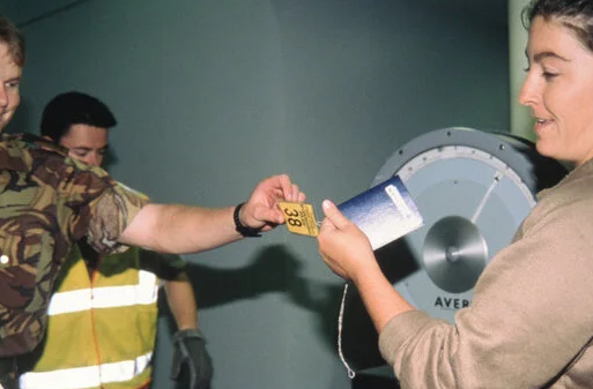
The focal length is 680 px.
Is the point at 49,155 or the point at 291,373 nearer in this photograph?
the point at 49,155

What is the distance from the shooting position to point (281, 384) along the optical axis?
10.7 feet

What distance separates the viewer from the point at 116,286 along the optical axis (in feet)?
7.73

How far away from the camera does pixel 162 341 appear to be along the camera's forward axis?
12.3 ft

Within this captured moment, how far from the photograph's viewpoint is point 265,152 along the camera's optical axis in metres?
3.31

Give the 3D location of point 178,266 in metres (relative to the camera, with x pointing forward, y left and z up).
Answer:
(2.51, 0.44, -0.27)

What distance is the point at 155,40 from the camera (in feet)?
12.5

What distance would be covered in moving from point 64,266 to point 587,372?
5.94 feet

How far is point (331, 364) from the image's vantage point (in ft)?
11.3

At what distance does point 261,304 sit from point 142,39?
66.1 inches

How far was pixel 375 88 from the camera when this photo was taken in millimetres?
3737

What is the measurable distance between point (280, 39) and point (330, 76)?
346 mm

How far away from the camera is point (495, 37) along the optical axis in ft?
15.0

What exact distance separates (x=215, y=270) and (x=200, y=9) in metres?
1.37

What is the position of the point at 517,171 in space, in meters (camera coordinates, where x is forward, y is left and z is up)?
(1.45, -0.46, 0.05)

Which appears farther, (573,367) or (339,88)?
(339,88)

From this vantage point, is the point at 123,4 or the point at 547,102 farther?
the point at 123,4

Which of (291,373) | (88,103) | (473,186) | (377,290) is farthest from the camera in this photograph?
(291,373)

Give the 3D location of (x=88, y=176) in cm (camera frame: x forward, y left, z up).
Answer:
(179, 56, 5)

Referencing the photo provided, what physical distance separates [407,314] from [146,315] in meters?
1.57

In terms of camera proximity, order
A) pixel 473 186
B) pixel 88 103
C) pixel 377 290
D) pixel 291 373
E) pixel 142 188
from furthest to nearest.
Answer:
pixel 142 188 > pixel 291 373 > pixel 88 103 > pixel 473 186 > pixel 377 290

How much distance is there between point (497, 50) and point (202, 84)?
212 centimetres

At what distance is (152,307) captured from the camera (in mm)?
2458
